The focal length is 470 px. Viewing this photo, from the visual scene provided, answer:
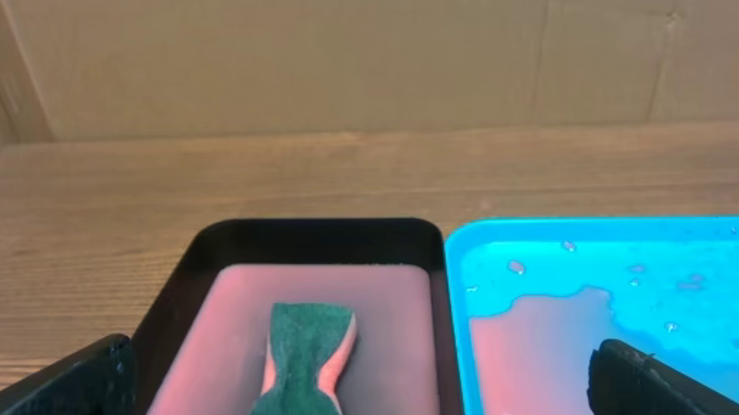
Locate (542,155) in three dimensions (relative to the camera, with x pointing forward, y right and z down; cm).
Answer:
(53.5, 19.8, -5.9)

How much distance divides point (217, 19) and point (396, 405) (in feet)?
1.627

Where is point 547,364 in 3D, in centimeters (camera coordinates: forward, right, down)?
(29.0, 10.9, 9.6)

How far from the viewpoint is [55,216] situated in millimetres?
480

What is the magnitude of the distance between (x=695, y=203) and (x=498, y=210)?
18.2 centimetres

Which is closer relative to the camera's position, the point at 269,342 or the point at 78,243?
the point at 269,342

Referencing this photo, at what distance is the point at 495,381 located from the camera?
28.1 cm

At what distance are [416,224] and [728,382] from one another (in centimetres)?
21.1

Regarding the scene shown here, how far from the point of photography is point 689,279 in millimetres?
344

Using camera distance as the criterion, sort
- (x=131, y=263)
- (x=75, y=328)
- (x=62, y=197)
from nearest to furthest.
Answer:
(x=75, y=328) → (x=131, y=263) → (x=62, y=197)

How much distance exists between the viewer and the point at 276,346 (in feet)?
0.920

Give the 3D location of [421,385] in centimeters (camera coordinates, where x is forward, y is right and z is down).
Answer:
(28.1, 3.1, 10.6)

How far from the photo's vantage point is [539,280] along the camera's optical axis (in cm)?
35.3

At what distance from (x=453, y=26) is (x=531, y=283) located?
34.1cm

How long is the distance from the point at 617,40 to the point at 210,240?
511 mm

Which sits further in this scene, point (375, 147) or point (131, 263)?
point (375, 147)

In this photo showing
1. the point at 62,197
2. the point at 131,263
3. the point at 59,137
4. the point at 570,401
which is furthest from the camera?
the point at 59,137

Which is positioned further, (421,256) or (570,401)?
(421,256)

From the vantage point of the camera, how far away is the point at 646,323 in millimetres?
312

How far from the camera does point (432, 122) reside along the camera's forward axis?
2.027ft

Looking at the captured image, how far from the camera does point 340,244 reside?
37.3 cm

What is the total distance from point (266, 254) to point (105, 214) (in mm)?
214

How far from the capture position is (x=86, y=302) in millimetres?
364
